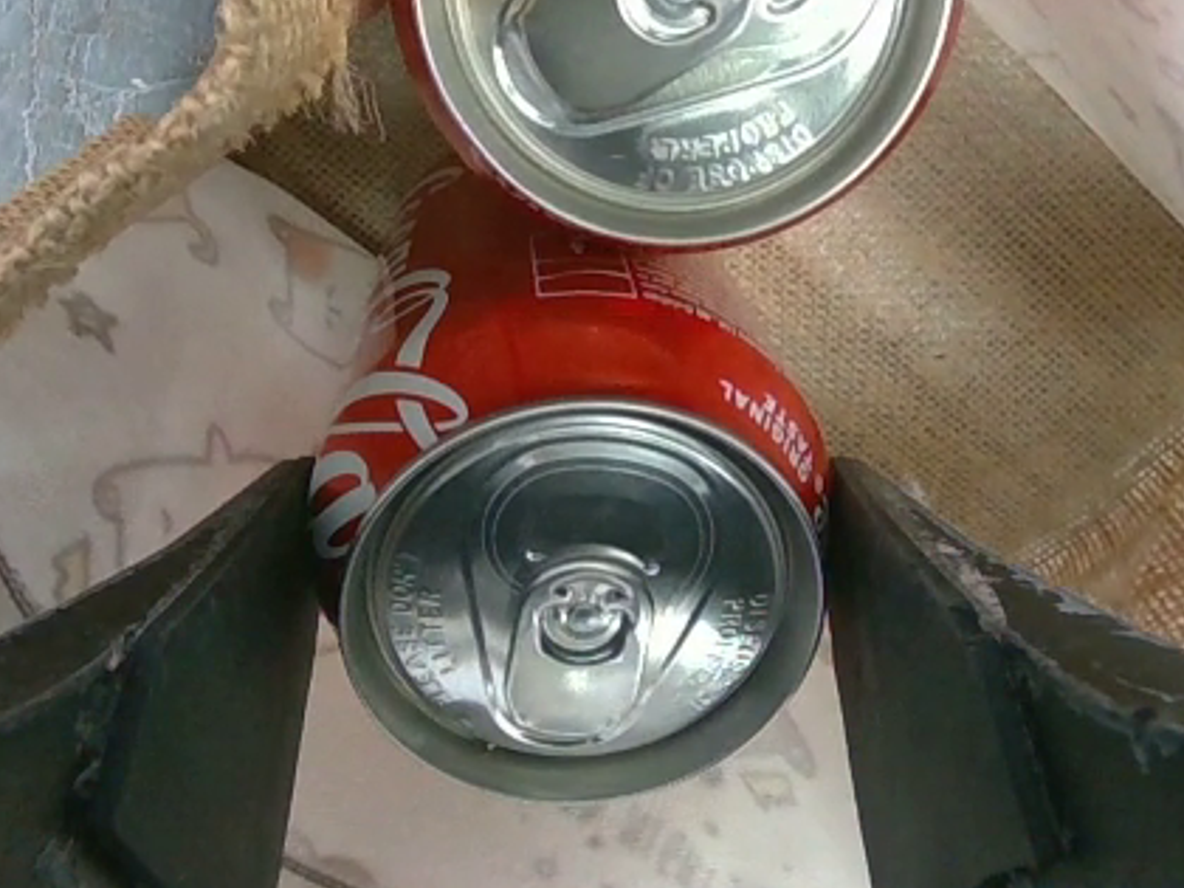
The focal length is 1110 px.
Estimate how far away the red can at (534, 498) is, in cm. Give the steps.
Physical size ≈ 5.9 cm
Edges: (334, 428), (821, 599)
Size in the image = sqrt((821 - 334)^2 + (599 - 428)^2) = 516 px
Depth = focal length * physical size / size in the image = 1110 * 5.9 / 516 = 12.7 cm
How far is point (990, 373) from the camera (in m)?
0.244
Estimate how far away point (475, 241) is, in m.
0.145
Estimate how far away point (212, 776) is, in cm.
9.7
